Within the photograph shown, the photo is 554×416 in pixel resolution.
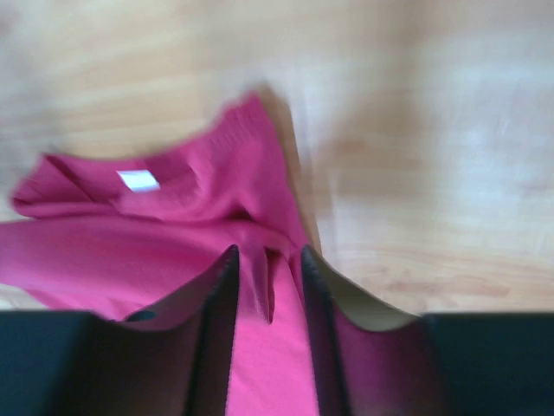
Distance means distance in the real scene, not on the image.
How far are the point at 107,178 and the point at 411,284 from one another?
0.616ft

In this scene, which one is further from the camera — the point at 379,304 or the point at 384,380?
the point at 379,304

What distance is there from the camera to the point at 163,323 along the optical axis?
2.56 inches

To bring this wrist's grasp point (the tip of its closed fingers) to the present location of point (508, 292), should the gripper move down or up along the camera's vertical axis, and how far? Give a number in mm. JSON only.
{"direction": "down", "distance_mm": 21}

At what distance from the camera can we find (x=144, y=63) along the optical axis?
17.0 centimetres

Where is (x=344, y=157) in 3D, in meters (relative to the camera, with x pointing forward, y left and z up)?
(0.156, -0.033, 0.023)

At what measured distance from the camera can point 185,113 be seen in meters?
0.175

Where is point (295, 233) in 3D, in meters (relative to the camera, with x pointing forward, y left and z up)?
(0.169, -0.011, -0.014)

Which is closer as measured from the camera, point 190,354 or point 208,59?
point 190,354

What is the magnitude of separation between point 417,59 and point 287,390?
0.685ft

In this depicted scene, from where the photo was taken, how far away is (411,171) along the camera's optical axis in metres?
0.148

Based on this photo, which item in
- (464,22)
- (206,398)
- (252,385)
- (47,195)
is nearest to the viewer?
(206,398)

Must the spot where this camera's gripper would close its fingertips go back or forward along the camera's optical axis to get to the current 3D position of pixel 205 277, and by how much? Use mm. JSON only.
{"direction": "back", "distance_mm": 47}

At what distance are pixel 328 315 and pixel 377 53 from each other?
0.338 ft

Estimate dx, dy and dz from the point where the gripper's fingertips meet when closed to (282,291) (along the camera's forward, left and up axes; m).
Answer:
(0.023, -0.006, -0.023)

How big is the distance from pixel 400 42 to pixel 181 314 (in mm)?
123

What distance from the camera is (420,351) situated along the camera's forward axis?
41 mm

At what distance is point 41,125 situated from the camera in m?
0.218

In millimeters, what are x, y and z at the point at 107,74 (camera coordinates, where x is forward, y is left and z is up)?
(182, 91, 72)

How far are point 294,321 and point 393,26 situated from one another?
14.6 centimetres

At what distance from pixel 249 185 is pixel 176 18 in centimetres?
8.5

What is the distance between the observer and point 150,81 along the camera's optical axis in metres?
0.174

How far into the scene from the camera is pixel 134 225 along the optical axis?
0.594 ft

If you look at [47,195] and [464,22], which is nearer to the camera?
[464,22]

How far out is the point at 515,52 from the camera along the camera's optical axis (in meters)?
0.116

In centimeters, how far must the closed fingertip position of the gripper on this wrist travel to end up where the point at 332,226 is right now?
4.3

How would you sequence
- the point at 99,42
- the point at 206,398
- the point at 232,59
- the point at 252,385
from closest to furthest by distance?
the point at 206,398, the point at 232,59, the point at 99,42, the point at 252,385
